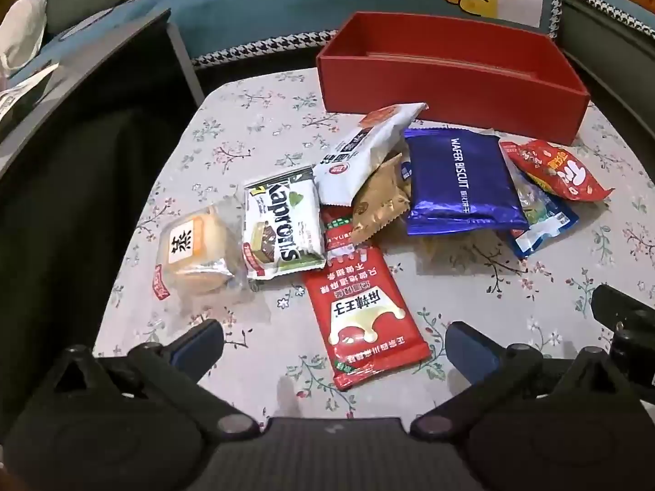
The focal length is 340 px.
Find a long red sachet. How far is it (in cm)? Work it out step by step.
Location: (364, 311)
Endpoints: (313, 308), (393, 278)
Span in pixels = √((393 − 313)² + (308 − 278)²) = 85 px
Physical span ≈ 5.7 cm
Distance from the camera = focal length × physical span / span in pixels = 340 × 5.7 / 85 = 22.8 cm
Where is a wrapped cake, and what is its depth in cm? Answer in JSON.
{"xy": [196, 249], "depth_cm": 22.5}
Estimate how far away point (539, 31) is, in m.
0.442
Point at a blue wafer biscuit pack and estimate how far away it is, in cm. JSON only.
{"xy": [460, 181], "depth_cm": 21.4}
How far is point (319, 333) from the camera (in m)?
0.223
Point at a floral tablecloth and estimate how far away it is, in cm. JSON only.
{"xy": [490, 288], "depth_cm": 22.4}
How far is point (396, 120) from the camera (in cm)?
27.5
